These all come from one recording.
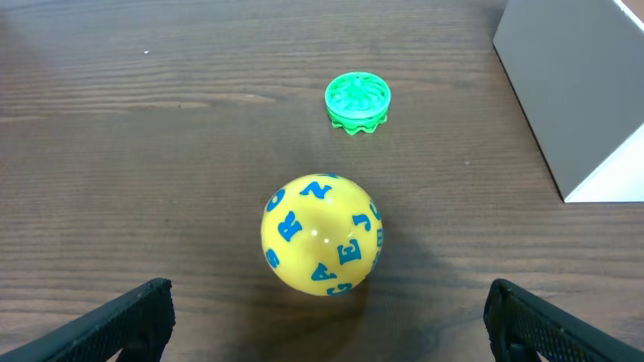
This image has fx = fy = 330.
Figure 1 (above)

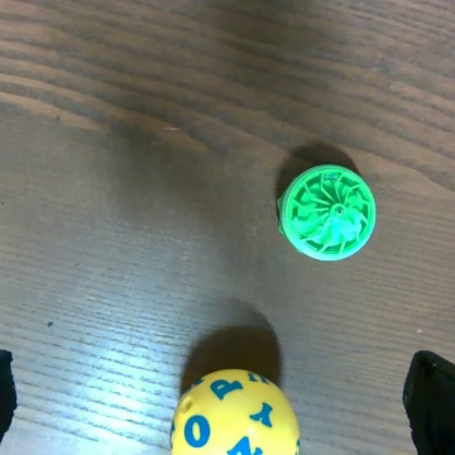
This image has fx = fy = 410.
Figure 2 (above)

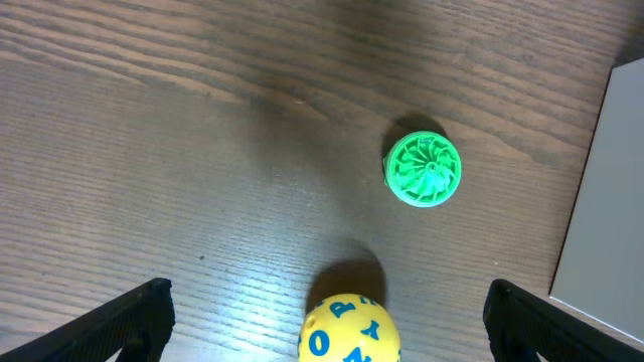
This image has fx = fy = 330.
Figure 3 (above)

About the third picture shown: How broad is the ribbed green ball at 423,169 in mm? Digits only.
52
